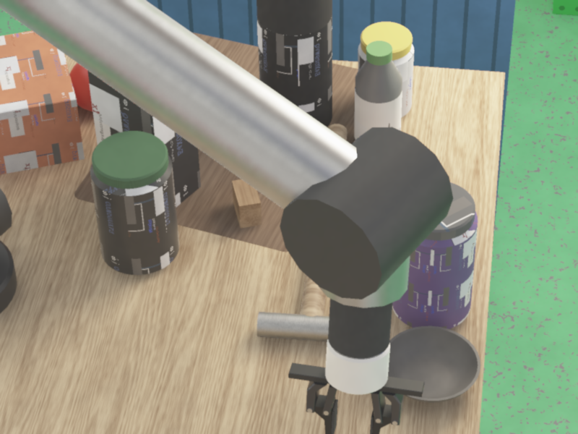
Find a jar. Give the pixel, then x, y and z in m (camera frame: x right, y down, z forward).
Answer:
[443,269], at (0.158, 0.054, 1.657)

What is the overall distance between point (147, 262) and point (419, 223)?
52.4 centimetres

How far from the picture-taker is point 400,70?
1.93 meters

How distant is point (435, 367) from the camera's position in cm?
168.6

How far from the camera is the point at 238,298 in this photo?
1.77 meters

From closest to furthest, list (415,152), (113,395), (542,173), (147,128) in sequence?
(415,152) → (113,395) → (147,128) → (542,173)

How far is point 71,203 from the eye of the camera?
1.89 metres

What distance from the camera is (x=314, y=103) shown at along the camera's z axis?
1.93 m

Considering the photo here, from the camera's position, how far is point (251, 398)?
166.5 centimetres

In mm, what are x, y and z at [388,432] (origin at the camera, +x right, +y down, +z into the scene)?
(100, 217, 1629)

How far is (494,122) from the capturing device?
1979 mm

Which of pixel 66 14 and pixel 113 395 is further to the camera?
pixel 113 395

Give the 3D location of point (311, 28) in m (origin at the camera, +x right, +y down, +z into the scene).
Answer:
(0.026, -0.216, 1.856)

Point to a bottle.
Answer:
(378, 90)

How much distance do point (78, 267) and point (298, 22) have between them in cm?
37.3

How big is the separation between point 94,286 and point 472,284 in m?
0.41

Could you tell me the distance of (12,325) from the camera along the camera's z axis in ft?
5.73

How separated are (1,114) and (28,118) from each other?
3.3cm

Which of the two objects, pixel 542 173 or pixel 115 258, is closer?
pixel 115 258
